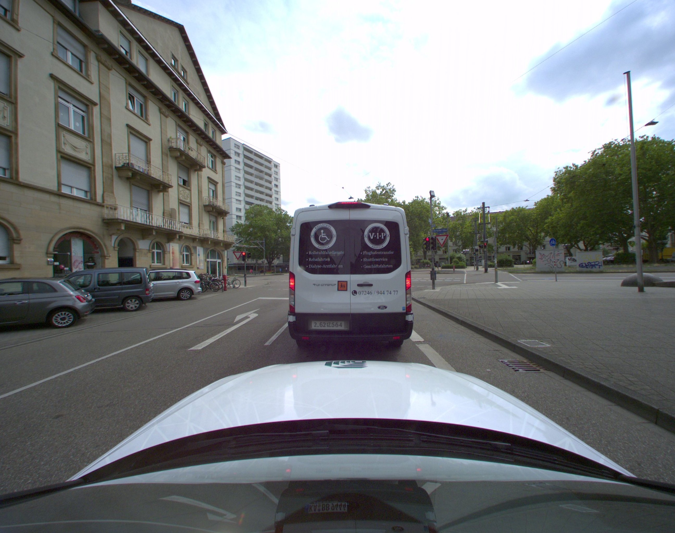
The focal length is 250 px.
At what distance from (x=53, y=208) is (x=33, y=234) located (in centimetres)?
163

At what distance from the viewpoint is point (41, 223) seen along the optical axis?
12.2 metres

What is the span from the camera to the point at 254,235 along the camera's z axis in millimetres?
74045

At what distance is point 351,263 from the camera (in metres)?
3.90

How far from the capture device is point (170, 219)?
21261 millimetres

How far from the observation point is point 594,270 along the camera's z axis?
72.4 ft

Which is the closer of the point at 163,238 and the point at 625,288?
the point at 625,288

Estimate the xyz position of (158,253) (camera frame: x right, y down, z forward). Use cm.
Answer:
(-1498, -95, 2057)

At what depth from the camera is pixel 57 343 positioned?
6106mm

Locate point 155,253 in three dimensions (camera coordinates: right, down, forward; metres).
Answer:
(-14.68, -0.93, 19.86)

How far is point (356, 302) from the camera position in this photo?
3864mm

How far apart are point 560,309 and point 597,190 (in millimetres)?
50788

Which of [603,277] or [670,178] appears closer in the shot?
[603,277]

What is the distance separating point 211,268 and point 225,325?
27.0 metres

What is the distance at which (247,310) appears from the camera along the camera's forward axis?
31.3ft

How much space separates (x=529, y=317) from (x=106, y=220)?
21.3 meters

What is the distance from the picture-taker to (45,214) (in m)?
12.4

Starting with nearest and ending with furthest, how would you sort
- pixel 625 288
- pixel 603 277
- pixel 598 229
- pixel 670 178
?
pixel 625 288 → pixel 603 277 → pixel 670 178 → pixel 598 229

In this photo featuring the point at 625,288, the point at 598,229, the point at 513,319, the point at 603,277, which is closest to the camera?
the point at 513,319

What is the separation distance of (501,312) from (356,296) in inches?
205

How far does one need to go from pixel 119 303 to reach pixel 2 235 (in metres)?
6.62

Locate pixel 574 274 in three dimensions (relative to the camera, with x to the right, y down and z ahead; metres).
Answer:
(19.53, 0.80, 21.24)

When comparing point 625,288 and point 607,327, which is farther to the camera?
point 625,288
